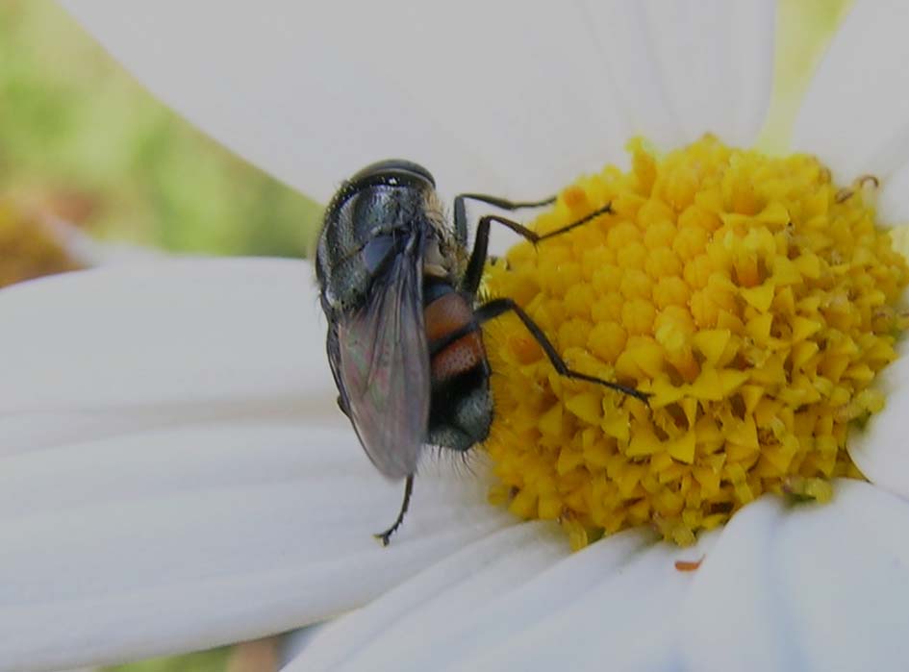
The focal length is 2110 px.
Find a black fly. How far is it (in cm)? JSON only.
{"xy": [414, 315], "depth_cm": 5.5}
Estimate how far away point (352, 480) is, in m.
0.064
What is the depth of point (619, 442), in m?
0.060
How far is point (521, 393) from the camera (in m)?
0.062
